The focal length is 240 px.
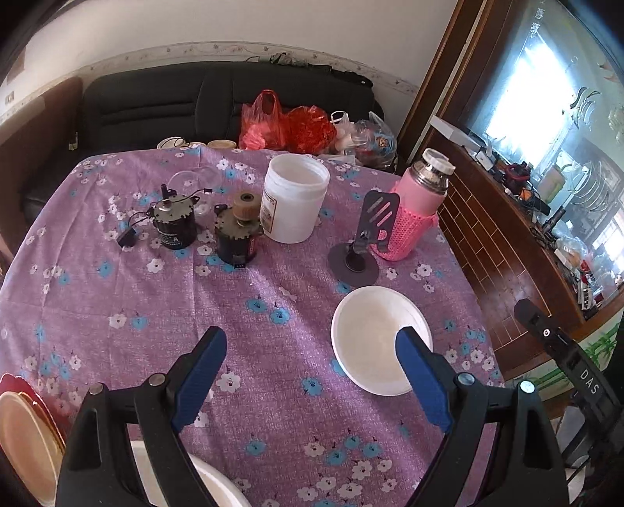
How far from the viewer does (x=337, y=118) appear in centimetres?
114.1

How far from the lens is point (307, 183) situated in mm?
297

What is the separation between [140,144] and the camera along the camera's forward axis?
90.4 cm

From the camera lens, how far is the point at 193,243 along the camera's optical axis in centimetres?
31.3

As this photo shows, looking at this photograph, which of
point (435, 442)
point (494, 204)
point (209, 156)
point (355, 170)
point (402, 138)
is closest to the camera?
point (435, 442)

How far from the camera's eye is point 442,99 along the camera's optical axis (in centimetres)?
104.1

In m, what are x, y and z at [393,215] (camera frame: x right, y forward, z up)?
(0.110, 0.306, 0.064)

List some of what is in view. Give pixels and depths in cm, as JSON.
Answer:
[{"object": "purple flowered tablecloth", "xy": [116, 296], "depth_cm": 23.1}]

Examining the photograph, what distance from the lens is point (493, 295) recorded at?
76.4cm

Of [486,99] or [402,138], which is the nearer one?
[486,99]

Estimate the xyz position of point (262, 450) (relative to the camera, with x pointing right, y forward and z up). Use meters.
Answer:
(-0.049, 0.184, -0.189)

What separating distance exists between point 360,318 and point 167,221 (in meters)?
0.270

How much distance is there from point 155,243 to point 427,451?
18.44 inches

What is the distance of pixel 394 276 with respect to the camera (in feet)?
1.200

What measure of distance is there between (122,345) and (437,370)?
29.8 centimetres

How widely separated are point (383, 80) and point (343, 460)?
1823mm

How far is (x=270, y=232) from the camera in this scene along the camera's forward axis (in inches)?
13.38

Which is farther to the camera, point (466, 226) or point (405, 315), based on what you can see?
point (466, 226)
